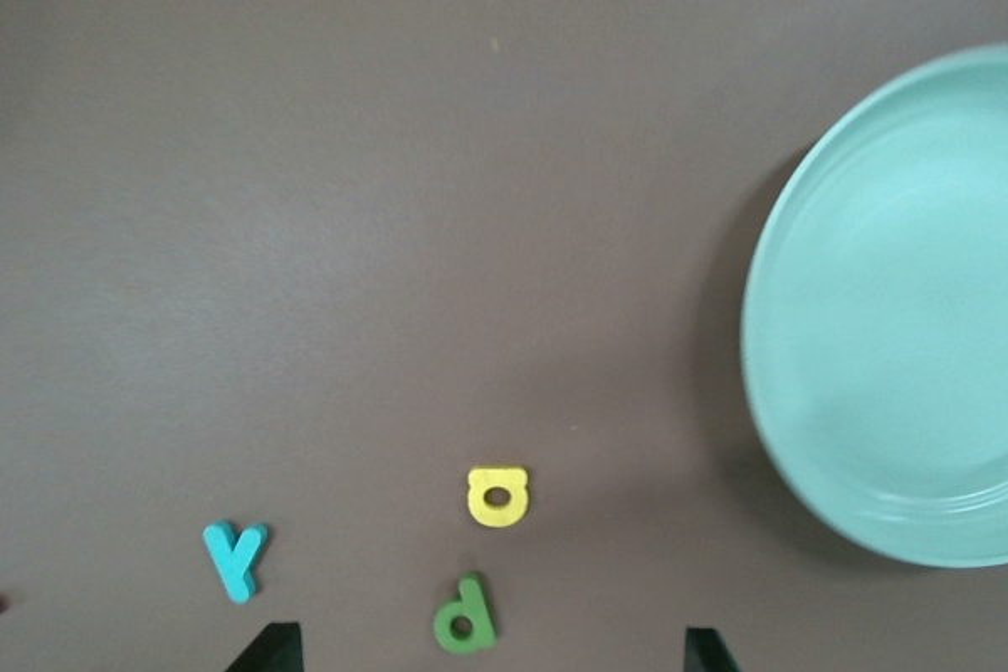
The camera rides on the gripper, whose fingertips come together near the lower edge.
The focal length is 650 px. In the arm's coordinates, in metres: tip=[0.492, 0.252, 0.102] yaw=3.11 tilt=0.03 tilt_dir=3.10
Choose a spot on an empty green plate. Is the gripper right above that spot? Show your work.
Empty green plate: pixel (924, 303)
Where the gripper would land: (506, 517)
Gap right in the picture: about 0.175 m
Gap up in the picture: about 0.088 m
Picture right, in the arm's axes = (cos(yaw), sin(yaw)) = (cos(3.11), sin(3.11)) = (-1.000, 0.032)
Picture up, in the arm's axes = (-sin(yaw), cos(yaw)) = (-0.032, -1.000)
Move = gap right * picture right + gap up * picture up = 0.175 * (-1.000, 0.032) + 0.088 * (-0.032, -1.000) = (-0.178, -0.082) m
Target = tip + move = (0.492, 0.252) + (-0.178, -0.082) = (0.314, 0.170) m
Length of the move = sqrt((-0.178)^2 + (-0.082)^2) = 0.196 m
Lined up (within 0.02 m)? 0.196 >= 0.02, so no
